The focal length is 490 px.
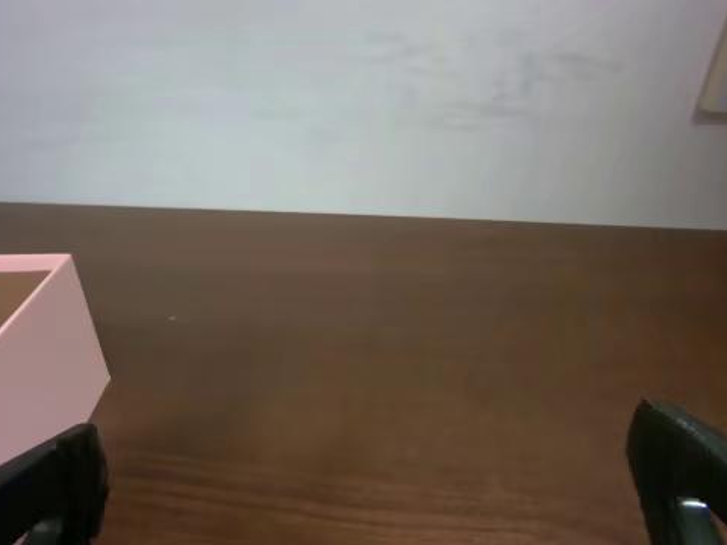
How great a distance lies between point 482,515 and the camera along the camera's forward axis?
0.271 m

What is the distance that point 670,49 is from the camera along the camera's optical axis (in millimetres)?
508

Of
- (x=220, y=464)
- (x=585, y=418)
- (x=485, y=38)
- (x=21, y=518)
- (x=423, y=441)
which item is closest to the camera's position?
(x=21, y=518)

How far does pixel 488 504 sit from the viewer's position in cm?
27.7

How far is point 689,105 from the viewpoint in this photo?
21.06 inches

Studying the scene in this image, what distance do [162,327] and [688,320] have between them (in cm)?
45.6

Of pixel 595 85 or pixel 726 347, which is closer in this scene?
pixel 726 347

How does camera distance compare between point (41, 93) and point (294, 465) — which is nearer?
point (294, 465)

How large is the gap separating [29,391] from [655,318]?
0.474m

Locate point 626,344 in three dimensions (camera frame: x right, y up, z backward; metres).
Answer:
(0.213, -0.058, -0.407)

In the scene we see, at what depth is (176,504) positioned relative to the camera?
0.883 ft

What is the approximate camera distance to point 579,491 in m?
0.287

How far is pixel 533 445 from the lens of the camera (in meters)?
0.314

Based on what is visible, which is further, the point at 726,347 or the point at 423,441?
the point at 726,347

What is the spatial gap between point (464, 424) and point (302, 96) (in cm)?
40.0

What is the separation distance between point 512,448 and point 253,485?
161mm

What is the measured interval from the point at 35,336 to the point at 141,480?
10.2 centimetres

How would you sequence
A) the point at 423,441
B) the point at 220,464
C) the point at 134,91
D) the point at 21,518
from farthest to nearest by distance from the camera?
the point at 134,91, the point at 423,441, the point at 220,464, the point at 21,518

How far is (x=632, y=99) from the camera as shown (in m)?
0.535

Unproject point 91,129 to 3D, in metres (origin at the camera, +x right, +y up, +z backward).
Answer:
(-0.336, 0.177, -0.588)

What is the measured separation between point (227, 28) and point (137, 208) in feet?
0.848

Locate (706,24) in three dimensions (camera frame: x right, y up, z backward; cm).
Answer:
(33.9, 24.5, -49.5)

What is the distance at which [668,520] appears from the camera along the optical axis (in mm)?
81
